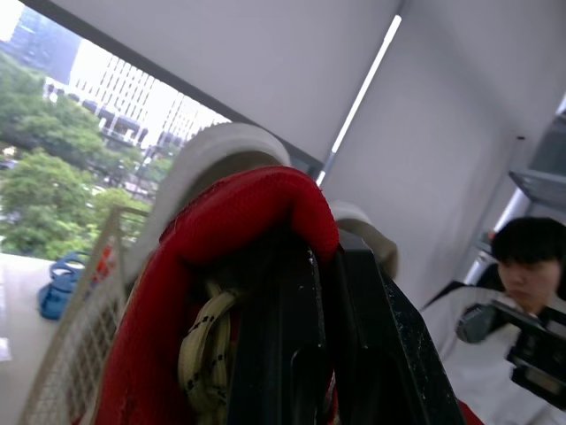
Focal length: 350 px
In this image, the depth of the spot at (363,292) is roughly 7 centimetres.
The range from the camera to the spot at (248,310) is 7 centimetres.
Taking depth into account, the spot at (178,394) and the spot at (323,254) are 4 centimetres apart.
The spot at (363,292) lies at a distance from the spot at (338,263) of about 1 centimetre.
Seen from the camera, the spot at (251,302) lies at a depth of 7 centimetres.
